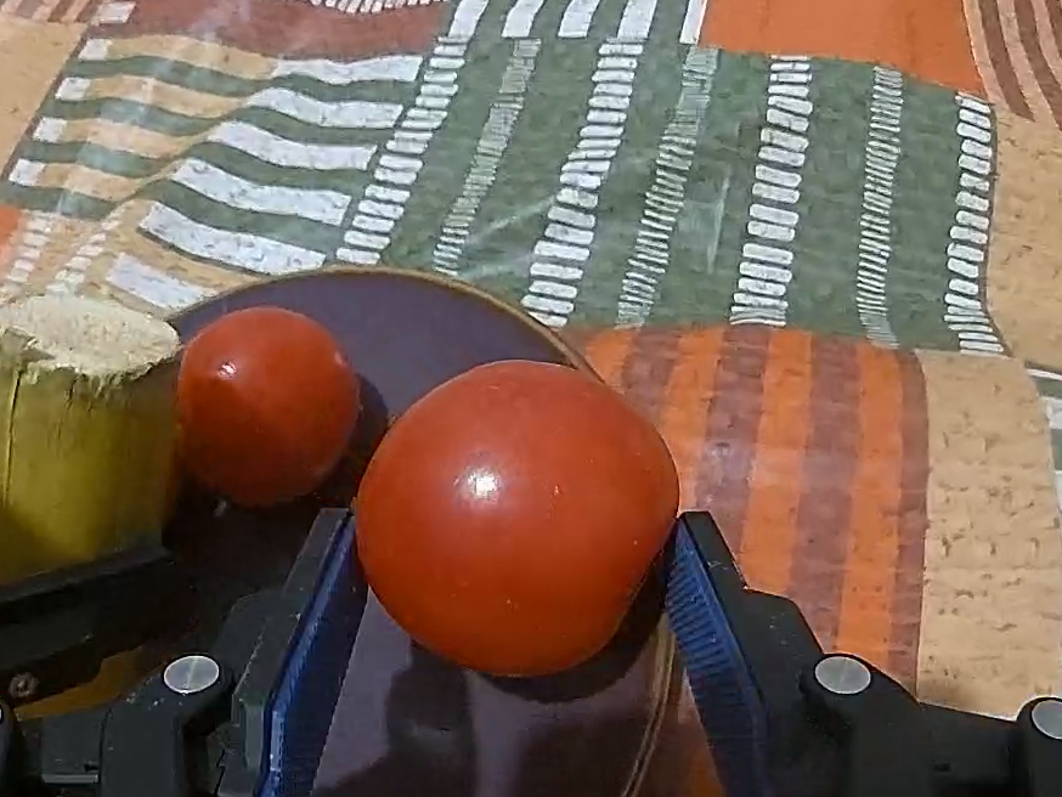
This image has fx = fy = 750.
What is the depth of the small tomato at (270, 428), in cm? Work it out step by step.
Actual span ≈ 4.4 cm
Endpoints: (270, 307), (270, 507)
Apparent span = 507 − 307 = 200 px
Depth = focal length × actual span ÷ apparent span = 750 × 4.4 ÷ 200 = 16.5 cm
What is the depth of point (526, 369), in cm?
11.5
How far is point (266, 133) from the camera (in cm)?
28.2
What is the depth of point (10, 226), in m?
0.284
